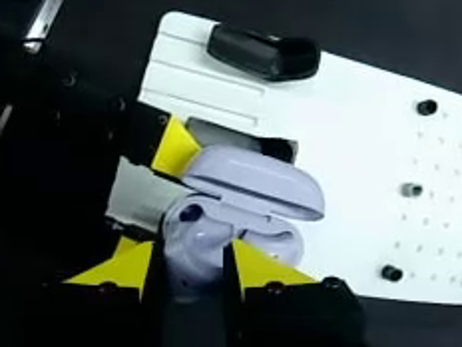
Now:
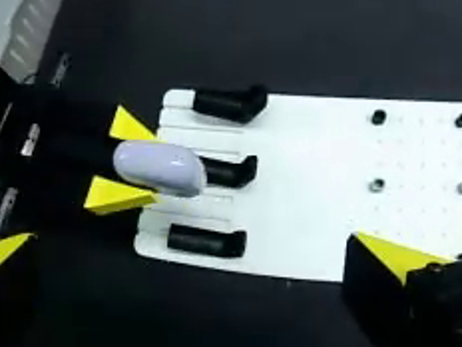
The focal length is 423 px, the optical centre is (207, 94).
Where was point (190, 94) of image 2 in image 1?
[205, 26]
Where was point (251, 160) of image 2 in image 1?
[287, 144]
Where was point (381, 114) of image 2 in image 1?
[430, 105]
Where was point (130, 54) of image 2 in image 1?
out of view
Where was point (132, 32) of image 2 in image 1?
out of view
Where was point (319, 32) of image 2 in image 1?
out of view
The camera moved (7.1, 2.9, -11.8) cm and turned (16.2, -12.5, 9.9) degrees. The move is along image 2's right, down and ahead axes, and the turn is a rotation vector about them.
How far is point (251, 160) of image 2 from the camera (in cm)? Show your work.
Same point in image 1: (287, 144)
Lens distortion: small
With the camera's turn undone = (287, 144) rotated by (-16.2, 12.5, -9.9) degrees = (419, 256)
Disparity in x = 419 − 251 = 168 px
Pixels from centre = 419 − 207 = 212 px
Depth = (focal length × move right − pixels from centre × move ahead) / disparity = (423 × 7.1 − 212 × (-11.8)) / 168 = (3003.3 − (-2501.6)) / 168 = 5504.9 / 168 = 32.8 cm
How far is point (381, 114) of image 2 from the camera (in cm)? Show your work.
Same point in image 1: (430, 105)
Lens distortion: too large to triangulate
Depth by eye ≈ 34.1 cm
